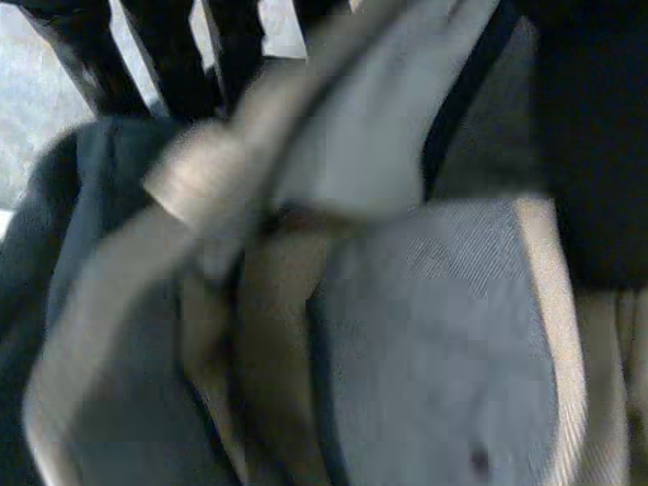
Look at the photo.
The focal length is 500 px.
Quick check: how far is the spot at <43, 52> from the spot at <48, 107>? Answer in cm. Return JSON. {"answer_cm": 4.9}
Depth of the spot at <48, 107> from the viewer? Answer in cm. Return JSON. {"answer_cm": 48.8}
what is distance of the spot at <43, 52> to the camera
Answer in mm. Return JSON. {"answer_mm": 472}
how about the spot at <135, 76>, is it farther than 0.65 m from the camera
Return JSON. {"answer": false}
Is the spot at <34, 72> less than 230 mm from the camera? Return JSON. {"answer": false}
